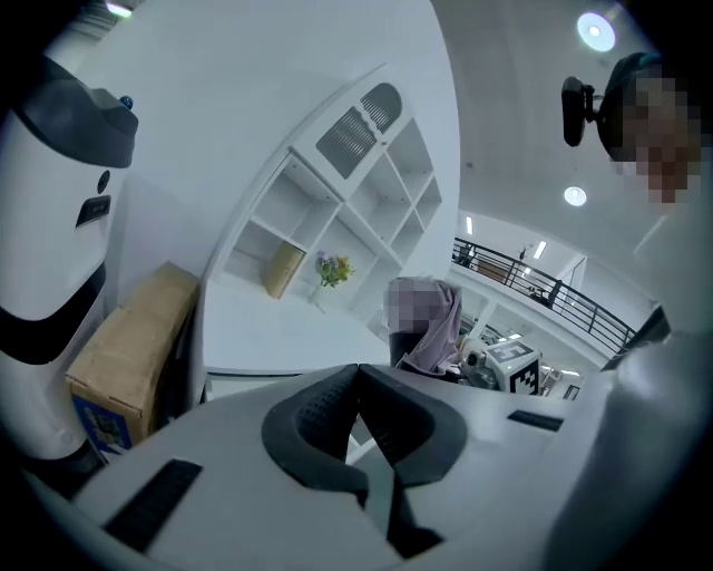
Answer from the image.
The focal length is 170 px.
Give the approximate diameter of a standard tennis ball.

About 6.7 centimetres

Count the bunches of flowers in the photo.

There is one bunch of flowers.

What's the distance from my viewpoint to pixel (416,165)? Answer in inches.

40.2 inches.

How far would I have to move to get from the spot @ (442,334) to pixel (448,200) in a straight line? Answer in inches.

86.1 inches.

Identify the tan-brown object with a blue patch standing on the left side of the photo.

It is a cardboard box.

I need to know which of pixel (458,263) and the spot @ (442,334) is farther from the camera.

Pixel (458,263).

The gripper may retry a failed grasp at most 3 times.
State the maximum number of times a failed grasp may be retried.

A failed grasp may be retried at most 3 times.

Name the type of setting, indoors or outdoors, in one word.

Indoors

